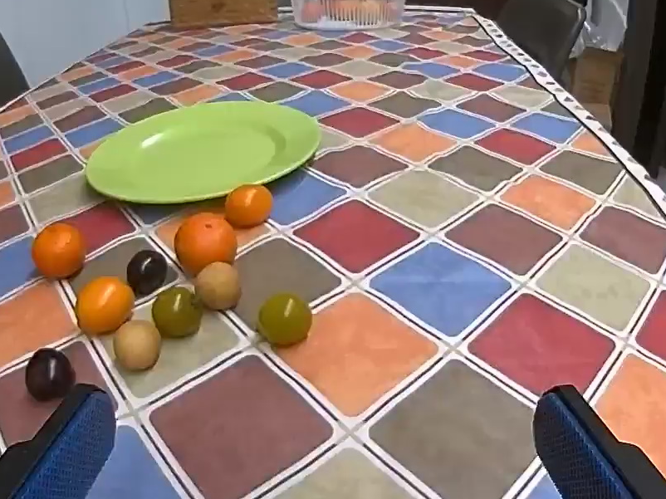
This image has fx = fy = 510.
Which way should the gripper drift, right or left, to bump into the wooden box seen at (227, 2)? left
To keep the green plate seen at (181, 155) in view, which half of the photo should you cover, the right or left? right
